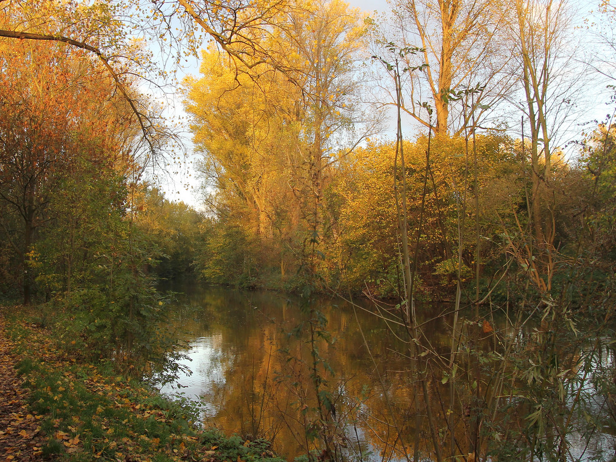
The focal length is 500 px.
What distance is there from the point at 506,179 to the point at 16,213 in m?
17.6

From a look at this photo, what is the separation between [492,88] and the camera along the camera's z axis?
9.80ft

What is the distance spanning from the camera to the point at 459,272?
2191 mm

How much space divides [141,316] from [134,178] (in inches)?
256

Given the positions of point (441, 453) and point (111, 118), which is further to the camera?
point (111, 118)

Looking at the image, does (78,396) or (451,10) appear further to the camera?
(451,10)

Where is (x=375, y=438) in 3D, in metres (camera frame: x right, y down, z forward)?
(0.81, 2.59, 6.54)

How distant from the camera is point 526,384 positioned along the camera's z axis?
3.05 metres

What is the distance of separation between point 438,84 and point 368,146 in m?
3.24

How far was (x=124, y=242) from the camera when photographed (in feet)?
25.1

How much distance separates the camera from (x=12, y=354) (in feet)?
25.4

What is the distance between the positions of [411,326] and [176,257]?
136 ft

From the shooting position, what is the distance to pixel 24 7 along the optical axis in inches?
345

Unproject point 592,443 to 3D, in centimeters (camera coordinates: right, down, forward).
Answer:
(306, 231, 601)

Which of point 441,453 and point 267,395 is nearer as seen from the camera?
point 441,453

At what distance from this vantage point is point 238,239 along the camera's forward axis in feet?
99.0

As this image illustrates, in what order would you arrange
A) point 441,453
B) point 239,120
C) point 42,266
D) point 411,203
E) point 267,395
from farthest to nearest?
1. point 239,120
2. point 411,203
3. point 42,266
4. point 267,395
5. point 441,453

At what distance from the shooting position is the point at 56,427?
439 cm

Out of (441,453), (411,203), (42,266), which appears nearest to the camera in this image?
(441,453)

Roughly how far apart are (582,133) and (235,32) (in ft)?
15.6

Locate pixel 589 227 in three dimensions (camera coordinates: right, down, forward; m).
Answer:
(1.53, -0.02, 2.97)

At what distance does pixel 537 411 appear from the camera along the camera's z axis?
2.56 metres

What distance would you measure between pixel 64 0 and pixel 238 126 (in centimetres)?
1742
